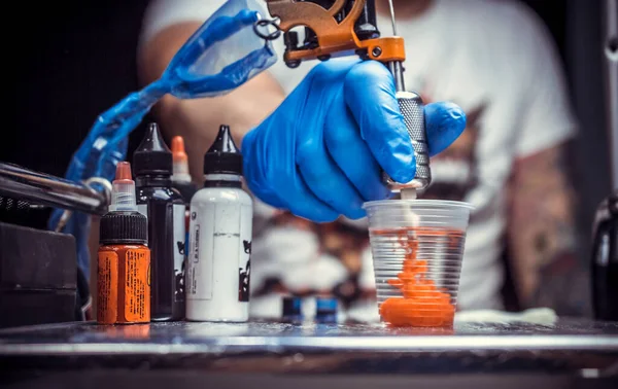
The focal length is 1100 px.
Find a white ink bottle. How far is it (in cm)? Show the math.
Location: (220, 239)
Edge pixels: (216, 321), (225, 126)
Size in the image = √((225 − 216)² + (321 − 126)²) = 195 px
Real size ≈ 12.8 cm
Depth = focal length × real size ÷ size in the image = 1100 × 12.8 ÷ 195 = 72.2 cm
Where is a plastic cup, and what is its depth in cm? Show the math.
Location: (417, 259)
Edge pixels: (417, 200), (418, 326)
Size in the image = √((418 − 417)² + (326 − 200)²) = 126 px
Real size ≈ 7.8 cm
Depth = focal length × real size ÷ size in the image = 1100 × 7.8 ÷ 126 = 68.1 cm
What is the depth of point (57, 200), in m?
0.697
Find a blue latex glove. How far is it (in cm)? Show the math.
Location: (339, 141)
Edge pixels: (246, 178), (452, 104)
Size in the image = √((452 − 246)² + (178 − 104)²) = 219 px
Real size ≈ 15.6 cm
Depth = focal length × real size ÷ size in the image = 1100 × 15.6 ÷ 219 = 78.4 cm
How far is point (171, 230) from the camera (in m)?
0.720
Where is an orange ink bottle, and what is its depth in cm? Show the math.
Location: (124, 256)
Edge pixels: (124, 162), (124, 322)
Size in the image = 322 − 162 = 160 px
Real size ≈ 9.7 cm
Depth = focal length × real size ÷ size in the image = 1100 × 9.7 ÷ 160 = 66.7 cm
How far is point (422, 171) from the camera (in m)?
0.703
